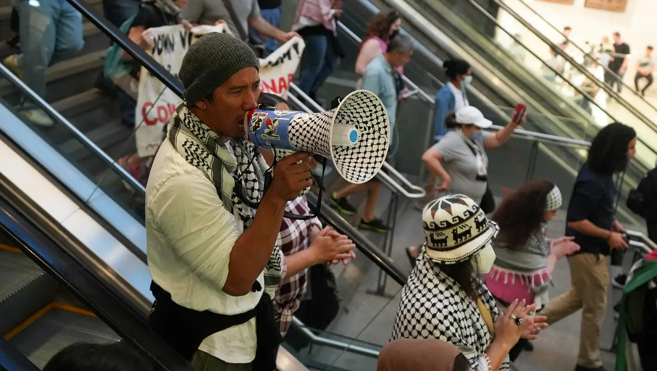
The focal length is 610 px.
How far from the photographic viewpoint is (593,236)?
143 inches

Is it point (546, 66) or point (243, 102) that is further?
point (546, 66)

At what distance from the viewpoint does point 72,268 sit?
1.57 metres

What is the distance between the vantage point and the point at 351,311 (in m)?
2.59

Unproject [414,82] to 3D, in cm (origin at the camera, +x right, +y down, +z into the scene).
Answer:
(81, -97, 574)

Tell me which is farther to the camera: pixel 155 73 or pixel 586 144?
pixel 586 144

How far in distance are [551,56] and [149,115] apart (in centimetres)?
465

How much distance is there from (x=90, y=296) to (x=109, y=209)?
1178mm

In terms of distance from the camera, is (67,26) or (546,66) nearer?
(67,26)

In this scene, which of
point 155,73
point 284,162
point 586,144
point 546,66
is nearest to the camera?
point 284,162

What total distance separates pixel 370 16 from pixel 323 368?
4.30 meters

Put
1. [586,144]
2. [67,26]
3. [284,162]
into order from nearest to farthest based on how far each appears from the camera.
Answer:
[284,162] → [67,26] → [586,144]

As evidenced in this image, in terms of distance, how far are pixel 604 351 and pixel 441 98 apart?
2141mm

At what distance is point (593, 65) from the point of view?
20.7 ft

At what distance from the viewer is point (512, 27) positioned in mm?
6289

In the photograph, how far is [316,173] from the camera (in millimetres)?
3545

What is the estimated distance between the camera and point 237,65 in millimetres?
1271

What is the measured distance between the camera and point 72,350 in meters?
1.19

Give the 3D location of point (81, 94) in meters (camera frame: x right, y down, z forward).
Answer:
(-1.25, -0.46, 3.06)

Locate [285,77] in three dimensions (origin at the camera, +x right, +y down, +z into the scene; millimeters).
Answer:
(-235, -589, 3307)

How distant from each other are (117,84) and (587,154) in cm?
285

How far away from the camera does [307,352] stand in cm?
245

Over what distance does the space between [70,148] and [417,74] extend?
375 centimetres
